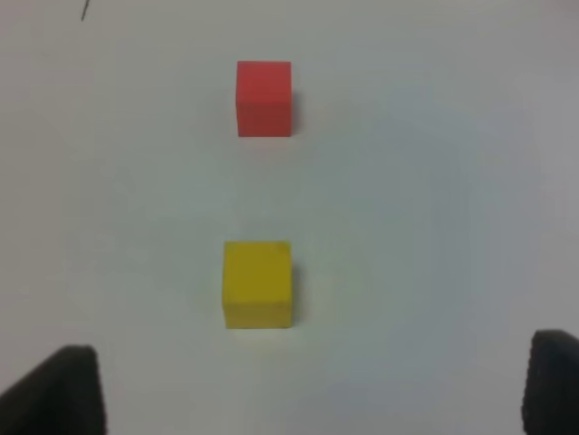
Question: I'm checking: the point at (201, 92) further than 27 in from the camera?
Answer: No.

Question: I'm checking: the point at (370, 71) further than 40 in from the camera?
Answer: No.

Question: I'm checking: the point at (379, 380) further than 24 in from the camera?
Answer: No.

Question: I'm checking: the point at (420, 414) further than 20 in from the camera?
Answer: No.

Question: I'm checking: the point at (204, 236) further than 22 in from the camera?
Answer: No.

